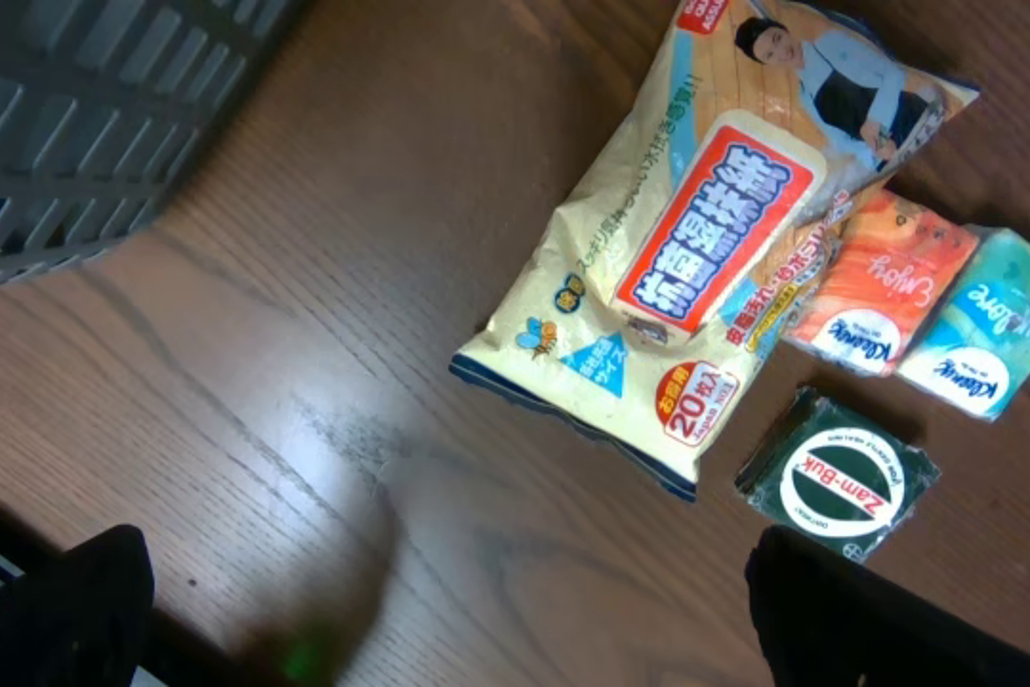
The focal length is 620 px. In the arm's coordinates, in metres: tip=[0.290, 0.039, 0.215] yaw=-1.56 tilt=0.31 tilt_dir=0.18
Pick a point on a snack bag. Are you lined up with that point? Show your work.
Snack bag: pixel (779, 115)
Where the gripper would land: (464, 355)
Offset right in the picture ≈ 0.122 m
Offset up in the picture ≈ 0.101 m
Picture right, in the arm's axes = (cos(yaw), sin(yaw)) = (cos(-1.56), sin(-1.56)) = (0.011, -1.000)
Picture up, in the arm's axes = (-sin(yaw), cos(yaw)) = (1.000, 0.011)
Move = offset right × picture right + offset up × picture up = 0.122 × (0.011, -1.000) + 0.101 × (1.000, 0.011) = (0.102, -0.121) m
New position = tip + move = (0.290, 0.039) + (0.102, -0.121) = (0.392, -0.082) m
Distance to move = √(0.102² + (-0.121)²) = 0.158 m
Lined up (within 0.02 m)? 0.158 ≥ 0.02, so no
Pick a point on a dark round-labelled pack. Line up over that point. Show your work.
Dark round-labelled pack: pixel (834, 478)
Where the gripper would land: (464, 355)
Offset right in the picture ≈ 0.174 m
Offset up in the picture ≈ -0.056 m
Picture right, in the arm's axes = (cos(yaw), sin(yaw)) = (cos(-1.56), sin(-1.56)) = (0.011, -1.000)
Picture up, in the arm's axes = (-sin(yaw), cos(yaw)) = (1.000, 0.011)
Move = offset right × picture right + offset up × picture up = 0.174 × (0.011, -1.000) + (-0.056) × (1.000, 0.011) = (-0.054, -0.175) m
New position = tip + move = (0.290, 0.039) + (-0.054, -0.175) = (0.236, -0.136) m
Distance to move = √((-0.054)² + (-0.175)²) = 0.183 m
Lined up to begin with (within 0.02 m)? 0.183 ≥ 0.02, so no
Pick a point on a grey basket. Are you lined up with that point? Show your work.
Grey basket: pixel (25, 111)
Where the gripper would land: (464, 355)
Offset right in the picture ≈ -0.117 m
Offset up in the picture ≈ 0.084 m
Picture right, in the arm's axes = (cos(yaw), sin(yaw)) = (cos(-1.56), sin(-1.56)) = (0.011, -1.000)
Picture up, in the arm's axes = (-sin(yaw), cos(yaw)) = (1.000, 0.011)
Move = offset right × picture right + offset up × picture up = -0.117 × (0.011, -1.000) + 0.084 × (1.000, 0.011) = (0.083, 0.118) m
New position = tip + move = (0.290, 0.039) + (0.083, 0.118) = (0.373, 0.157) m
Distance to move = √(0.083² + 0.118²) = 0.144 m
Lined up (within 0.02 m)? 0.144 ≥ 0.02, so no
